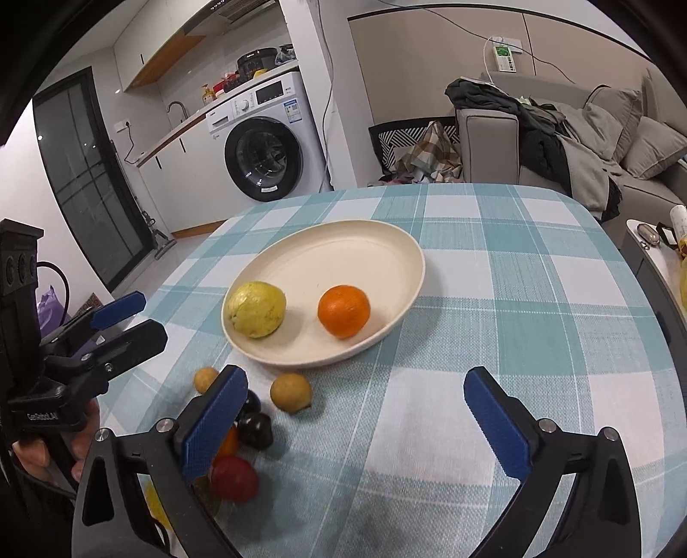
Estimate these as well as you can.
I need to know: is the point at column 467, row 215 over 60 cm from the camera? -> no
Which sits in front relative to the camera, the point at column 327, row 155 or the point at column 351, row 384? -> the point at column 351, row 384
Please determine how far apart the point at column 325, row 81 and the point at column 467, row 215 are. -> around 101.0 cm
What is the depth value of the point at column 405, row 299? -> around 21.4 cm
